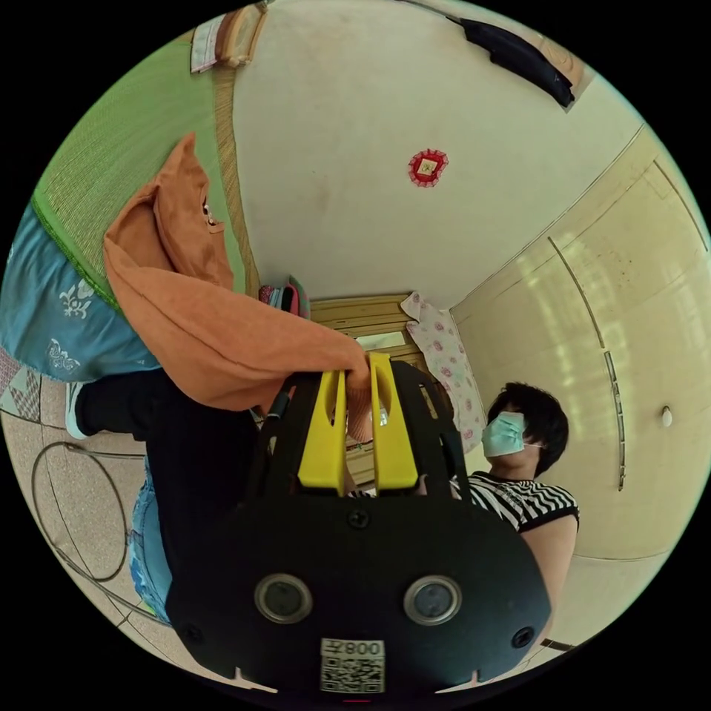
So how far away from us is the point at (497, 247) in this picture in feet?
Roughly 6.5 ft.
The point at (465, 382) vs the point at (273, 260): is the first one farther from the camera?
Yes.
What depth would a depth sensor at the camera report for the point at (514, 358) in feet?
Roughly 7.8 ft.
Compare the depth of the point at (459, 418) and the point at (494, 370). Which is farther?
The point at (494, 370).
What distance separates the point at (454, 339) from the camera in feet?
Roughly 8.4 ft.
